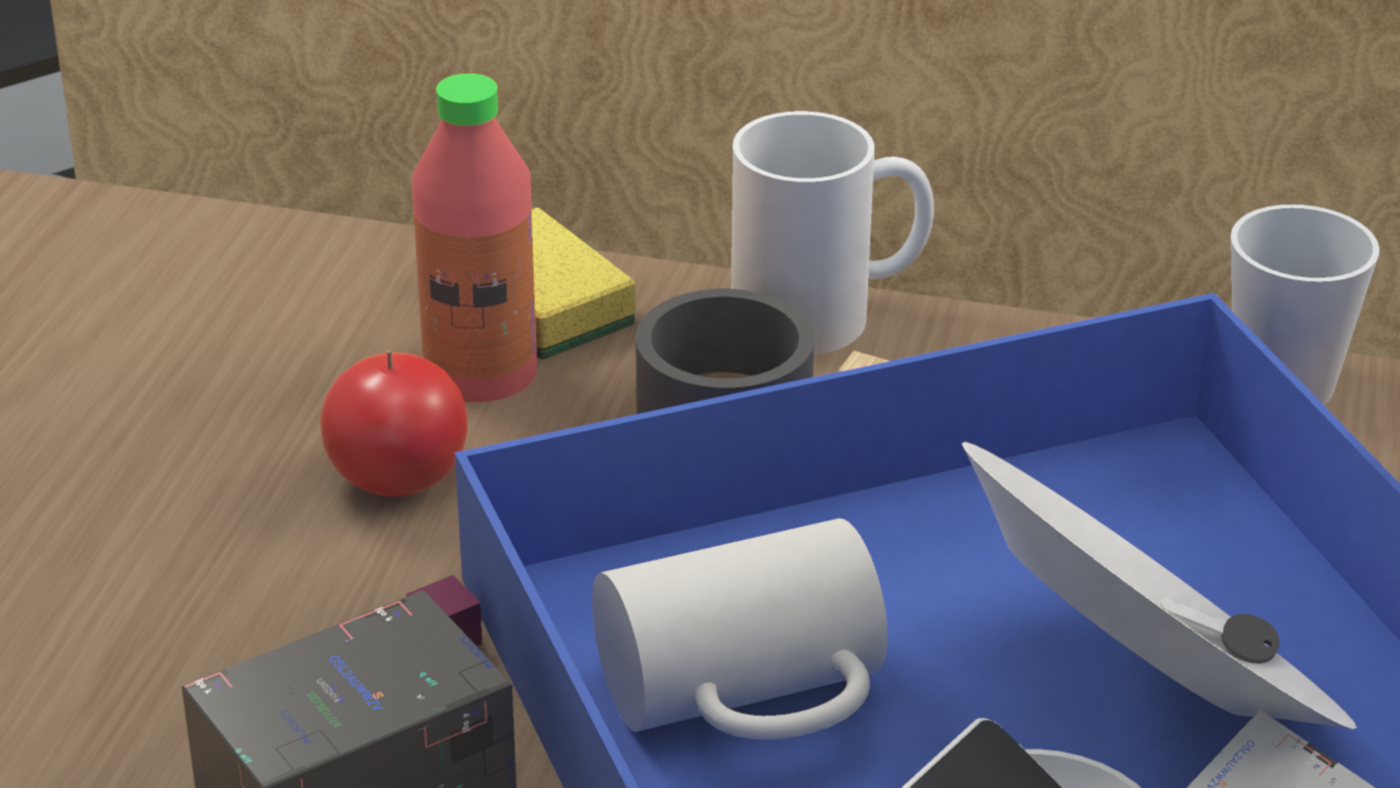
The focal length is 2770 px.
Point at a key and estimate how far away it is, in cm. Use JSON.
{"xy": [1234, 632], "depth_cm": 125.9}
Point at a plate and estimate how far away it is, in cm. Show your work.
Location: (1133, 607)
Edges: (984, 490), (1302, 721)
Apparent size = √((1302 − 984)² + (721 − 490)²) = 393 px
Real size ≈ 16.2 cm
Depth = focal length × real size / apparent size = 2770 × 16.2 / 393 = 114.2 cm
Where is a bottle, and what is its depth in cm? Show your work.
Location: (475, 247)
Edges: (467, 74), (479, 401)
Apparent size = √((479 − 467)² + (401 − 74)²) = 327 px
Real size ≈ 17.6 cm
Depth = focal length × real size / apparent size = 2770 × 17.6 / 327 = 149.1 cm
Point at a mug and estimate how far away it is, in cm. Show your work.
Location: (815, 218)
Edges: (757, 291), (869, 137)
Apparent size = √((869 − 757)² + (291 − 137)²) = 190 px
Real size ≈ 10.1 cm
Depth = focal length × real size / apparent size = 2770 × 10.1 / 190 = 147.2 cm
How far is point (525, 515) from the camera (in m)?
1.317
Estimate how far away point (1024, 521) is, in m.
1.141
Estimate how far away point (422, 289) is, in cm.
143.1
